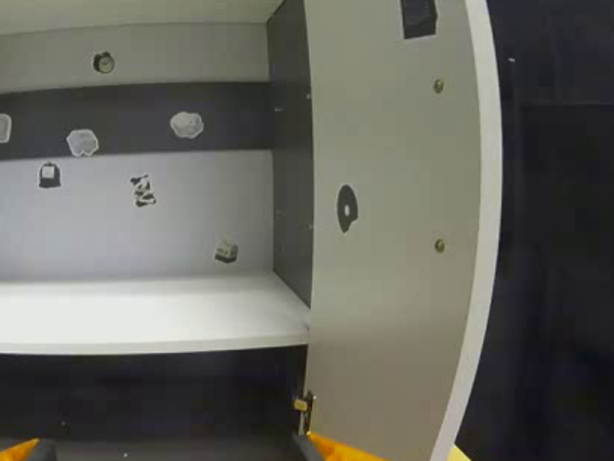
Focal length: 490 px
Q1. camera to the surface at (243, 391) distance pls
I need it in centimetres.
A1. 71.4 cm

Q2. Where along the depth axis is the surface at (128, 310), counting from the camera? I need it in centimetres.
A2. 54.4 cm

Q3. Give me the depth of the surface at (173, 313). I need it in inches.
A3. 21.4 in

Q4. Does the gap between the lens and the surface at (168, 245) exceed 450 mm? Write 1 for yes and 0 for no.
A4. 1

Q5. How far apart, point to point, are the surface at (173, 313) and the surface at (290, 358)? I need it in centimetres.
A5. 16.2 cm

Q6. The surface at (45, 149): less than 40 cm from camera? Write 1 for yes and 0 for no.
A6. 0

